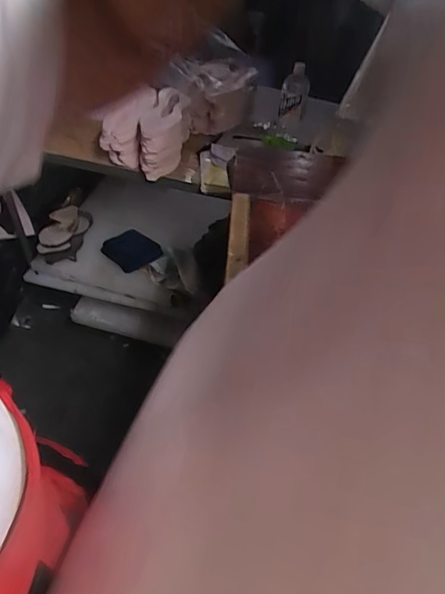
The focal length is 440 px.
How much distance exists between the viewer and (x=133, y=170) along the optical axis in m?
1.157

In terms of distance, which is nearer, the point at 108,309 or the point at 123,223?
the point at 108,309

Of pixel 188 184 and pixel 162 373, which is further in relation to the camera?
pixel 188 184

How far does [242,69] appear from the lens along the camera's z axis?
1.345 m

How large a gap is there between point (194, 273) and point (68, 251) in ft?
1.372

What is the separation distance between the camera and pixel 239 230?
711 millimetres

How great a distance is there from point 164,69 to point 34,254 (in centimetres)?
68.7

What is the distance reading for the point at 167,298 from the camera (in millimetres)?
1389

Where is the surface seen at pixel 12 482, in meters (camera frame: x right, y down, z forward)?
(-0.128, 0.113, 0.269)

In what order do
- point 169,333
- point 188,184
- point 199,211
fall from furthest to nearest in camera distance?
1. point 199,211
2. point 169,333
3. point 188,184

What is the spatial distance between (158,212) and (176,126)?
2.049ft

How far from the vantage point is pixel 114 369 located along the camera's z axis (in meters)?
1.635

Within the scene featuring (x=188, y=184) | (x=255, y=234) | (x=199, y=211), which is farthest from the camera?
(x=199, y=211)

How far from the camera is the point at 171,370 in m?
0.574

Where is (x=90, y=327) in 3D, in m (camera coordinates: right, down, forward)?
(-0.471, 0.110, 1.578)

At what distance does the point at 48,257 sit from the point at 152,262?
1.083 ft

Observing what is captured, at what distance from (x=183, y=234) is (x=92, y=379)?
0.651 metres

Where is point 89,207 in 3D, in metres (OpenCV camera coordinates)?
(-0.540, -0.363, 1.789)

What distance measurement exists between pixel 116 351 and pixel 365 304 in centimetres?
121.1

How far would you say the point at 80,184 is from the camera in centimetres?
173.4

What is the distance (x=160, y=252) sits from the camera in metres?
1.479

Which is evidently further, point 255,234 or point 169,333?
point 169,333

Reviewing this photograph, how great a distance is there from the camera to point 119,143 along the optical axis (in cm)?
110.4
